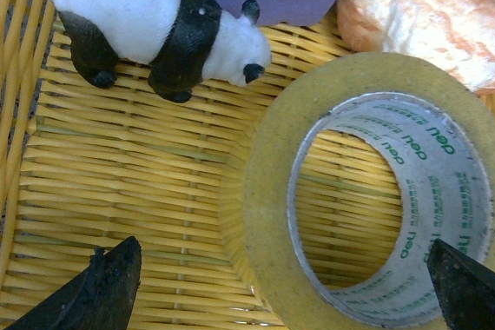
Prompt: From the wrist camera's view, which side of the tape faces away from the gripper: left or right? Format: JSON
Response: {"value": "right"}

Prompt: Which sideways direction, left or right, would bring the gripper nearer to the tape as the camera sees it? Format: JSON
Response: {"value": "right"}

